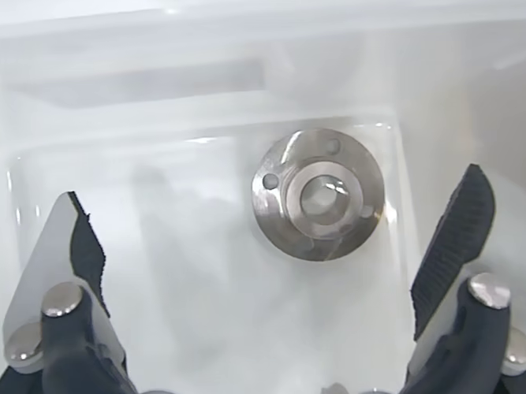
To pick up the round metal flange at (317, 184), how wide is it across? Something like 6.0 centimeters.
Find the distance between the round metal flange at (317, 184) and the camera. 17.3 centimeters or so.
